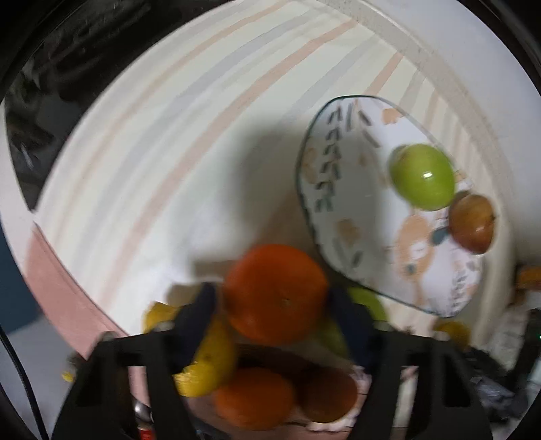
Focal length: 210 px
Find the distance between the point at (106,300) and the camera. I need it in inches.
=> 5.1
Range to the point at (185,90), in inches?
=> 5.5
how far away is the point at (170,67) from the camera in this shot
I need it in inches.
=> 5.3
For the log: distance between the point at (185,90) and the point at (106,300), in inches?
=> 7.6
Need depth of the point at (393,150) from the camera. I need it in inches.
=> 6.2
Report the depth value at the point at (333,396). I need it in inches.
=> 4.5
